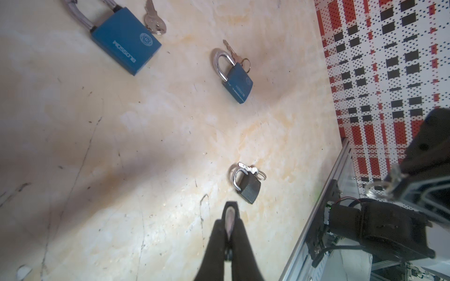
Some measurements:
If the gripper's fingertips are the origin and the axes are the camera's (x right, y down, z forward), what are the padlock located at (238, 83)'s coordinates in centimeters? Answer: (1.3, -11.7, 10.7)
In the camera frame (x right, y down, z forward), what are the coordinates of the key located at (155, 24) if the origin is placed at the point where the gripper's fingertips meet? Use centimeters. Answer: (-6.8, -15.3, 5.6)
